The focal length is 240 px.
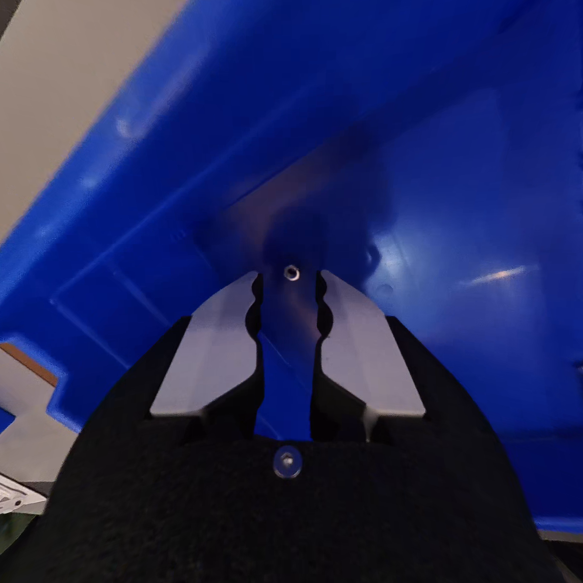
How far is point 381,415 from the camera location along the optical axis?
6.1cm

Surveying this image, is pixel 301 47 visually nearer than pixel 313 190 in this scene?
Yes

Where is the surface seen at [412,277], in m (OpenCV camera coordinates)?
(0.070, -0.008, 0.140)

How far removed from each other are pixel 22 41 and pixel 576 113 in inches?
9.47

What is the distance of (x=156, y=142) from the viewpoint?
0.043 m

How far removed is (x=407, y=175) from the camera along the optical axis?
11.4cm

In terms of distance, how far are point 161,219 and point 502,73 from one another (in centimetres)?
13.6

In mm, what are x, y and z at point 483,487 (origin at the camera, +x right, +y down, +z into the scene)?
(38, 39, 49)

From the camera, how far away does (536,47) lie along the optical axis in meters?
0.086

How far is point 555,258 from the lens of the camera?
0.395ft

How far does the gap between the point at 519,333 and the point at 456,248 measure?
0.234 ft

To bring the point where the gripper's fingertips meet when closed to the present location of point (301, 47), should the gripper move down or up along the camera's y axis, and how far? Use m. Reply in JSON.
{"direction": "up", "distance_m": 0.031}

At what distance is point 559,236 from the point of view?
115 mm

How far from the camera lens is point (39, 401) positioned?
0.271 meters

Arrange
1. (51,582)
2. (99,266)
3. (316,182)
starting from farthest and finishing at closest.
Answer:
1. (316,182)
2. (99,266)
3. (51,582)

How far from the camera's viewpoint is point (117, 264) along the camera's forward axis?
11.0 cm

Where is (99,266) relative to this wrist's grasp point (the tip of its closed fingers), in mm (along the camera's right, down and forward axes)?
(-73, 0, -49)

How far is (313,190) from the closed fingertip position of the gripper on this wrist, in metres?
0.047

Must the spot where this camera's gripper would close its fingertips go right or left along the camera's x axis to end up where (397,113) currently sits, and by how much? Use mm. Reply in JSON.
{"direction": "right", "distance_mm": 46}

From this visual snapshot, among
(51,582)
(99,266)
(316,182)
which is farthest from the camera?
(316,182)

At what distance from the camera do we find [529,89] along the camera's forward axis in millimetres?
92

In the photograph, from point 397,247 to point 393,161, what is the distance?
0.140 feet

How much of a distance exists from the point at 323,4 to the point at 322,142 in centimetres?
8.3

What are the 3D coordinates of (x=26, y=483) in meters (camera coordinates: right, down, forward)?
(-0.558, 0.405, 0.516)

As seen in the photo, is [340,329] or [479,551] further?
[340,329]

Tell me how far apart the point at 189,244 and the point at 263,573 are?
0.147 m

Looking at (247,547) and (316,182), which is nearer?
(247,547)
